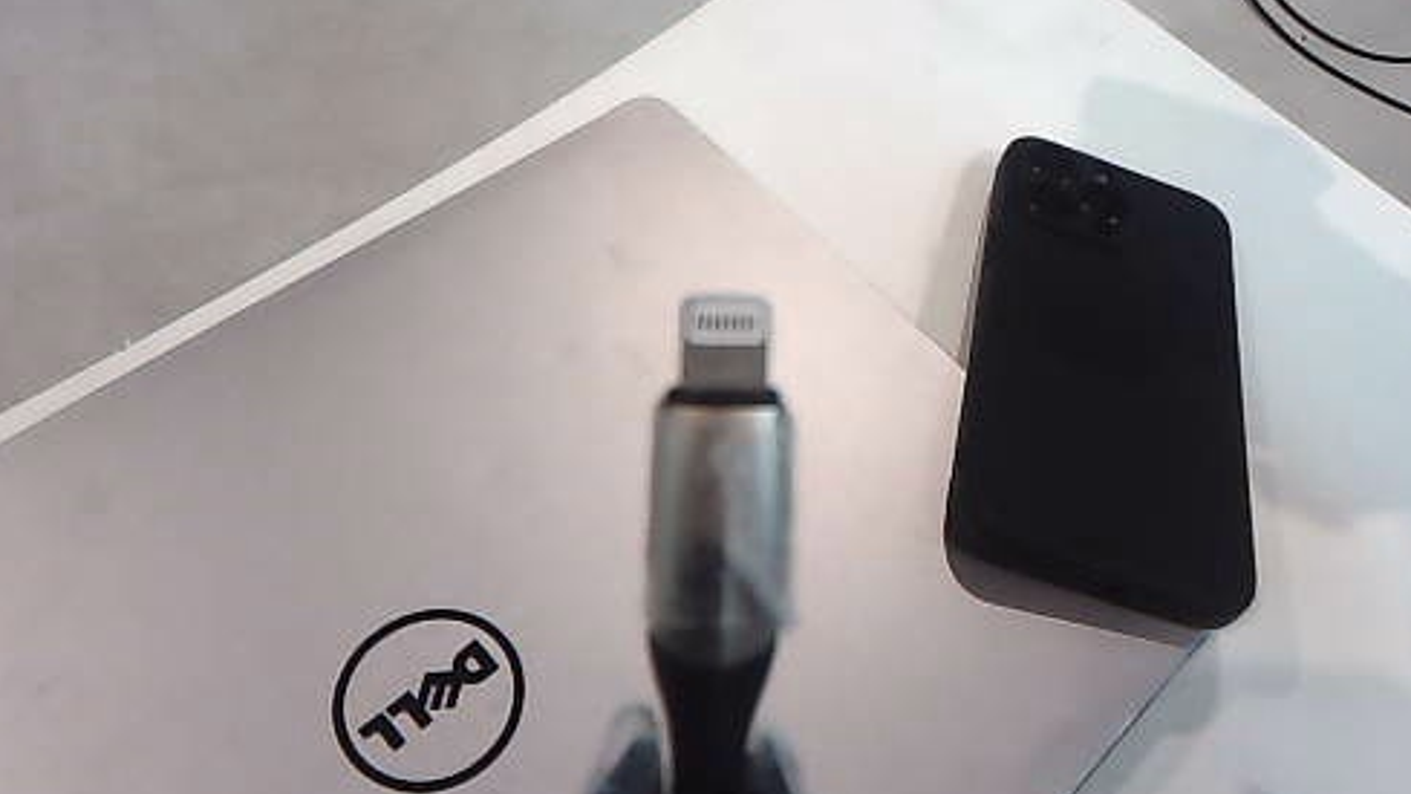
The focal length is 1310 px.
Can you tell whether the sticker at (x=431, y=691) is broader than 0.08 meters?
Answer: no
